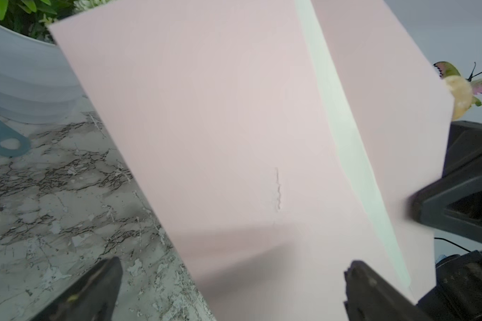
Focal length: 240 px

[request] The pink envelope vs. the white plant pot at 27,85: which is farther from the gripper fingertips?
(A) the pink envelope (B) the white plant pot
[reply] B
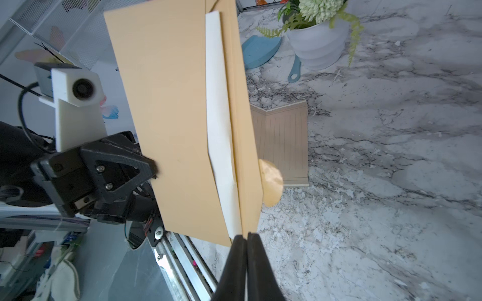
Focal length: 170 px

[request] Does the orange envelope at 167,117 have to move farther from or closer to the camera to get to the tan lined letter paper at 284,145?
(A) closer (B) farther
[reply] B
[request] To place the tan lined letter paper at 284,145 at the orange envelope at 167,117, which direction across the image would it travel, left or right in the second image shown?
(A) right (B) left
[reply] B
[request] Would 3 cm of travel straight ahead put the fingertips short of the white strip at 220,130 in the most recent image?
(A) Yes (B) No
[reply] A
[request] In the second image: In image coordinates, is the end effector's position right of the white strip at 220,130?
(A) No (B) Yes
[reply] B
